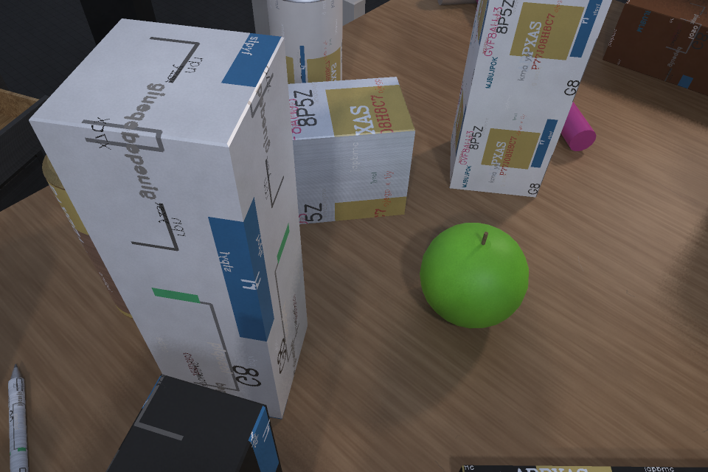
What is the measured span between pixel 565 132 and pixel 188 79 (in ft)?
1.329

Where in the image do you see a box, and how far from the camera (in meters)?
(190, 197), 0.197 meters

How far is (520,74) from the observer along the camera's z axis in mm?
387

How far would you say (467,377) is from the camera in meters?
0.363

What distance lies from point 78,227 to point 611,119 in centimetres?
48.9

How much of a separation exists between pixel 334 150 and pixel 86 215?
0.674 feet

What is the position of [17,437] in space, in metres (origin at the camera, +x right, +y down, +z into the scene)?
(-0.198, 0.118, 0.322)

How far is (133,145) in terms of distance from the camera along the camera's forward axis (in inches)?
7.19

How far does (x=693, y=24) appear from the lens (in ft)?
1.788

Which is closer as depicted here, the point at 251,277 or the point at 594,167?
the point at 251,277

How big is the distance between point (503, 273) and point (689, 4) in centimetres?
43.2

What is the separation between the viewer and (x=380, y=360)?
14.55 inches

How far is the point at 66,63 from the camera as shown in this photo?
83.42 inches

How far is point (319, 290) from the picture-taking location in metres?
0.405

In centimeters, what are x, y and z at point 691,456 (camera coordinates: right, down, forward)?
(20.4, 13.3, 33.2)

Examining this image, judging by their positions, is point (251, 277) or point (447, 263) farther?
point (447, 263)

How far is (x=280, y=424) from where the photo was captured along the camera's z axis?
1.114 feet

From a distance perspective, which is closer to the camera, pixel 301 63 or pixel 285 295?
pixel 285 295
